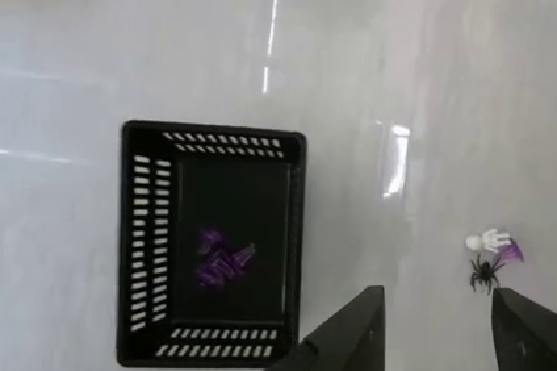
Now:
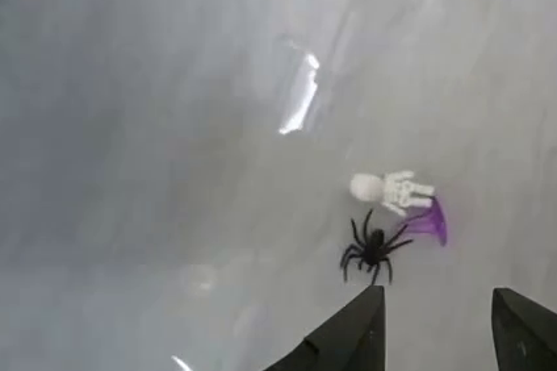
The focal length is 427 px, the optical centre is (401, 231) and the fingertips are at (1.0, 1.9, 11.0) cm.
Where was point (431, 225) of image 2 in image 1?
[514, 253]
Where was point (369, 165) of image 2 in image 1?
[472, 230]
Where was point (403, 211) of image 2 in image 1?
[496, 249]
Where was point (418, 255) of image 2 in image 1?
[510, 271]
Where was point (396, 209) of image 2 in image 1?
[492, 249]
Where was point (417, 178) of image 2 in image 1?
[499, 231]
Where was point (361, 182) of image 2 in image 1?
[471, 241]
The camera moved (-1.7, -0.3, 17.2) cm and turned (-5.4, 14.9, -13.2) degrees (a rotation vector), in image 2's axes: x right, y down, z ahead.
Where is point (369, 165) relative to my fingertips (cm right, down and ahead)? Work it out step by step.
In image 1: (472, 230)
Lens distortion: small
With the camera's turn undone = (472, 230) rotated by (5.4, -14.9, 13.2) degrees = (364, 193)
Disparity in y = 193 − 165 = 28 px
Pixels from centre = 193 − 231 = -38 px
Depth = (focal length × move down − pixels from centre × move ahead) / disparity = (427 × (-0.3) − (-38) × 17.2) / 28 = (-128.1 − (-653.6)) / 28 = 525.5 / 28 = 18.8 cm
Right of the camera = (x − centre x) × depth / focal length = (369 − 401) × 18.8 / 427 = -1.4 cm
Down from the camera = (y − centre y) × depth / focal length = (165 − 231) × 18.8 / 427 = -2.9 cm
Offset = (right, down, depth) − fingertips = (-1.4, -2.9, 18.8) − (1.0, 1.9, 11.0) = (-2.4, -4.8, 7.8) cm
Would the fingertips close on that exact spot? no
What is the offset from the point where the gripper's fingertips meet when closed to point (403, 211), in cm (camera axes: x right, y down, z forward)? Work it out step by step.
In image 1: (496, 249)
Lens distortion: small
With the camera's turn undone = (496, 249) rotated by (5.4, -14.9, 13.2) degrees = (382, 217)
Disparity in x = 382 − 403 = -21 px
Pixels from centre = 382 − 401 = -19 px
Depth = (focal length × move right − pixels from centre × move ahead) / disparity = (427 × (-1.7) − (-19) × 17.2) / (-21) = (-725.9 − (-326.8)) / (-21) = -399.1 / (-21) = 19.0 cm
Right of the camera = (x − centre x) × depth / focal length = (403 − 401) × 19.0 / 427 = 0.1 cm
Down from the camera = (y − centre y) × depth / focal length = (211 − 231) × 19.0 / 427 = -0.9 cm
Offset = (right, down, depth) − fingertips = (0.1, -0.9, 19.0) − (1.0, 1.9, 11.0) = (-0.9, -2.8, 8.0) cm
Would the fingertips close on that exact spot? no
